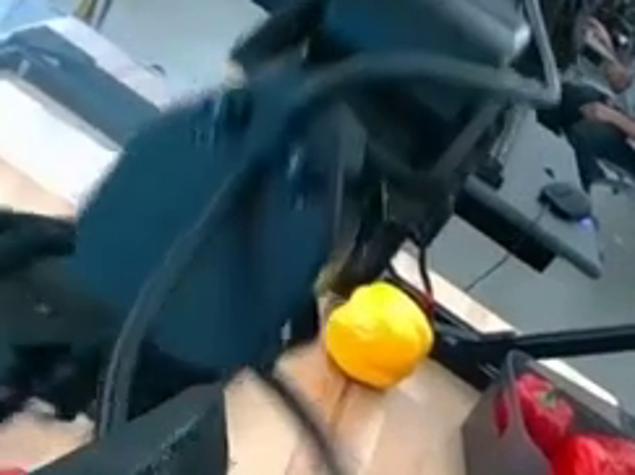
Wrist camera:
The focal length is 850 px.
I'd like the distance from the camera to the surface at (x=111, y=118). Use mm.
The depth is 829 mm.
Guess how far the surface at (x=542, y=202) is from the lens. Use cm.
Somewhere near 122.1 cm.
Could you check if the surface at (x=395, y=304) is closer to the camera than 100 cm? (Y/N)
Y.
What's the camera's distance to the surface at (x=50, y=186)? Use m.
The surface at (x=50, y=186) sits about 0.698 m away.
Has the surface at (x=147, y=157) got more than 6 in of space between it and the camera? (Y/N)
Y.
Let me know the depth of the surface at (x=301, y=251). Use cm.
Somewhere near 22.2 cm.
